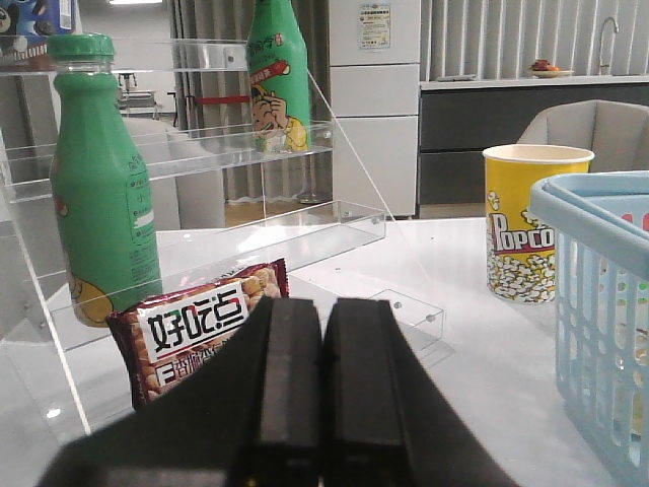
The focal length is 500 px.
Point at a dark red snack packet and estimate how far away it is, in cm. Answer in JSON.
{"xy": [167, 334], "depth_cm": 34.5}
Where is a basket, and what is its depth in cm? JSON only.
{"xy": [598, 212], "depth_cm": 31.1}
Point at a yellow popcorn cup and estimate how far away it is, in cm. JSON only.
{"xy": [519, 240], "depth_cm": 58.1}
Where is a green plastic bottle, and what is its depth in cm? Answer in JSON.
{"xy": [99, 177], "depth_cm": 34.3}
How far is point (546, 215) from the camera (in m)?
0.355
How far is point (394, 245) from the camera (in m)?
0.827
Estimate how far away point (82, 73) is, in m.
0.331
